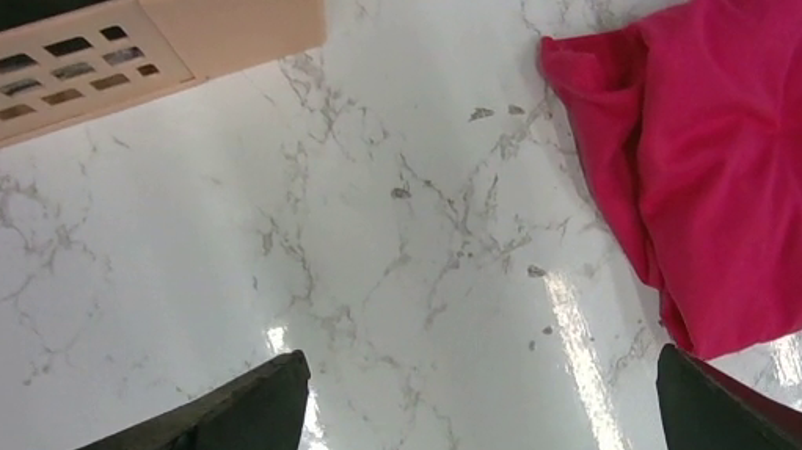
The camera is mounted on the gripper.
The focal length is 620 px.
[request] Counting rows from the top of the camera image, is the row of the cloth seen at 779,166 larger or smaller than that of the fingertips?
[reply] smaller
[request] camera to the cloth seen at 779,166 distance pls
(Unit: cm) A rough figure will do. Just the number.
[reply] 35
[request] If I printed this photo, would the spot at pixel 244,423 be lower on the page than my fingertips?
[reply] yes
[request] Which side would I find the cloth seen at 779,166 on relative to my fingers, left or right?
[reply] right
